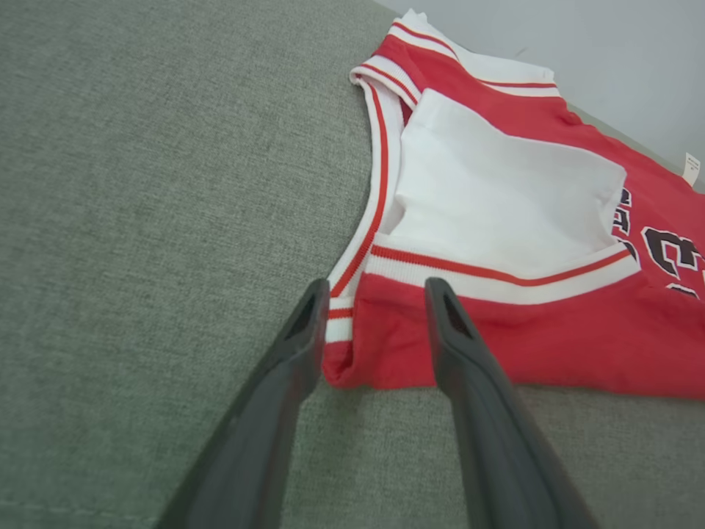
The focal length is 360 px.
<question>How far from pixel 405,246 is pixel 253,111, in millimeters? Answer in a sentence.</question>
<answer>Pixel 253,111 and pixel 405,246 are 94 mm apart.</answer>
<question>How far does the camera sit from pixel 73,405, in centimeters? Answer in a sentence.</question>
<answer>The estimated depth of pixel 73,405 from the camera is 9.6 cm.</answer>
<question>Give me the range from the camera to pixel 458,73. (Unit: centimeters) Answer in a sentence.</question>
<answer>Seen from the camera, pixel 458,73 lies at a depth of 23.4 cm.</answer>
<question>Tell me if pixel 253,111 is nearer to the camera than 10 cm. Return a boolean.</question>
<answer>false</answer>
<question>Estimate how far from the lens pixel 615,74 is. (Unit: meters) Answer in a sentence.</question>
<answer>Pixel 615,74 sits 0.547 m from the camera.</answer>
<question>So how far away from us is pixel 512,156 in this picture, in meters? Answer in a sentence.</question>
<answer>The depth of pixel 512,156 is 0.187 m.</answer>
